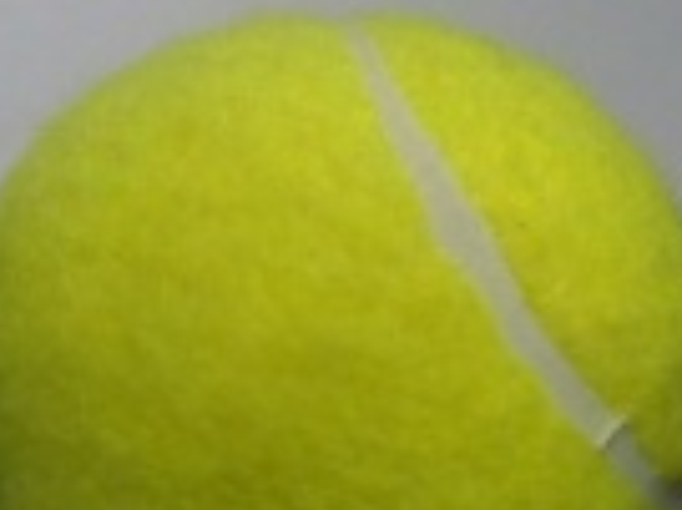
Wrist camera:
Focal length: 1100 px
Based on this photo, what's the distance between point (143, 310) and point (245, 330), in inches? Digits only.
0.3
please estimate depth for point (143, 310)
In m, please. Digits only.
0.082
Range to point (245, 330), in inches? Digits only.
3.2
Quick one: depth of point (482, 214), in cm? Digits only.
8.4
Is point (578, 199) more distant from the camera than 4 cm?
yep
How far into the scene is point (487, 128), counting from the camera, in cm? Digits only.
8.8
